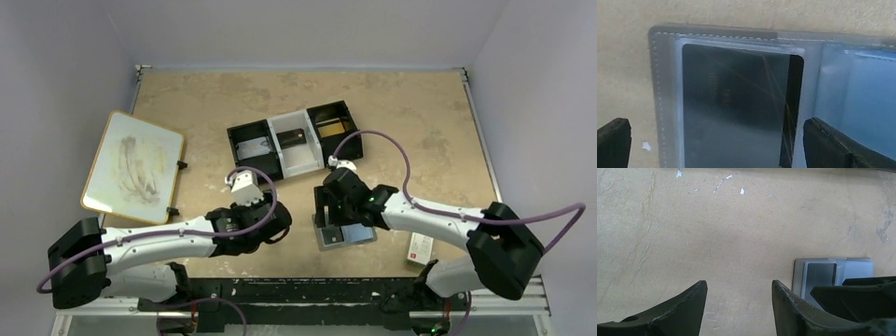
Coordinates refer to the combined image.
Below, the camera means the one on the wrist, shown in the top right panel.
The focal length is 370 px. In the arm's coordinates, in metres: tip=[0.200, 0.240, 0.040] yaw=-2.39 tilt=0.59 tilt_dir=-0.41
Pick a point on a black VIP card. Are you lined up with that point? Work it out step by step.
Black VIP card: pixel (736, 124)
Going straight down, the gripper lands at: (729, 106)
Offset right in the image ~ 0.004 m
Offset up in the image ~ -0.009 m
Image right, in the arm's axes = (cos(yaw), sin(yaw)) = (cos(-2.39), sin(-2.39)) = (-0.731, -0.683)
Image up, in the arm's axes = (-sin(yaw), cos(yaw)) = (0.683, -0.731)
Move = offset right * image right + offset up * image up = 0.004 * (-0.731, -0.683) + (-0.009) * (0.683, -0.731) = (-0.009, 0.004) m
Goal = tip + move = (0.200, 0.240) + (-0.009, 0.004) = (0.191, 0.244) m
Length of the move = sqrt((-0.009)**2 + 0.004**2) = 0.010 m
Lined up (within 0.02 m)? 0.010 < 0.02, so yes
